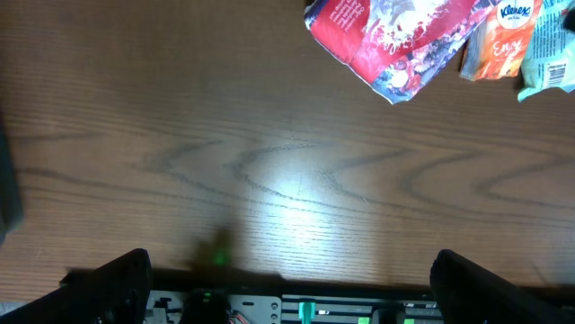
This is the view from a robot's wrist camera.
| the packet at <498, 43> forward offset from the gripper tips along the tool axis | 218 millimeters |
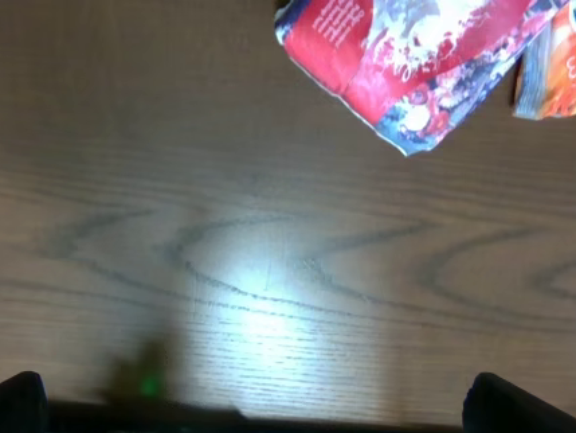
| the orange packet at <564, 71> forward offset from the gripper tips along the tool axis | 219 millimeters |
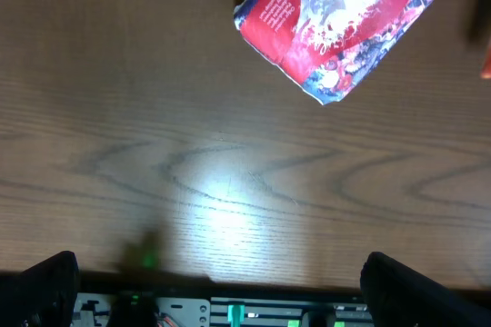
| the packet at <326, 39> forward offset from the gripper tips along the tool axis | 199 millimeters |
